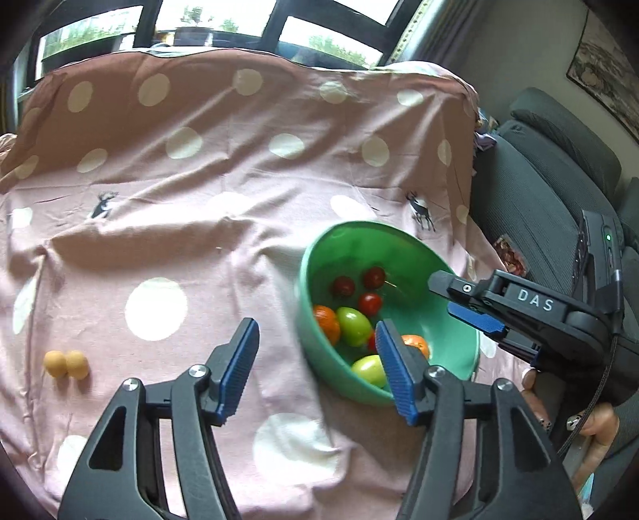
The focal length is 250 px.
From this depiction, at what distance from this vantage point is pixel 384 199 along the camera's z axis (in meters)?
0.491

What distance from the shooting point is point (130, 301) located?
19.4 cm

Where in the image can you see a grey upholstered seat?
(538,168)

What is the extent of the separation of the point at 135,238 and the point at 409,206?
1.641ft

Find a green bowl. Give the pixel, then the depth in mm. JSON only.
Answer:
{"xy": [447, 332], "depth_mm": 260}

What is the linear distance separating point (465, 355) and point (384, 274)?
0.142 meters

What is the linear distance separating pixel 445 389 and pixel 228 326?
198 mm

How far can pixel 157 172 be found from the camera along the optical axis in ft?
1.015

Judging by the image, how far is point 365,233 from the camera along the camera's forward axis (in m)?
0.284

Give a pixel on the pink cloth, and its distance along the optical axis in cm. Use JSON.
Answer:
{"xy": [199, 181], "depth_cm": 32.7}

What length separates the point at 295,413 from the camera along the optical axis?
0.542 ft

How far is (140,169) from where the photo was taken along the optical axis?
0.975 feet

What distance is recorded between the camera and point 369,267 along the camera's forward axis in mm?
318

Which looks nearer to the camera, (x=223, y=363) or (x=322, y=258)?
(x=223, y=363)

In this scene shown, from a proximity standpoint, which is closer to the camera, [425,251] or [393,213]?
[425,251]

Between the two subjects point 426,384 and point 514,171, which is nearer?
point 426,384

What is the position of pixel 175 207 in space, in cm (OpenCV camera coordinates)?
(-19.1, -7.2, 27.8)

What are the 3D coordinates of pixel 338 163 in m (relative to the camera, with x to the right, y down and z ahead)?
(0.037, -0.205, 0.481)

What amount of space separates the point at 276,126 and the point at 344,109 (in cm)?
16.8

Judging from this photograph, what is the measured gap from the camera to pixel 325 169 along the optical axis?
1.534 ft
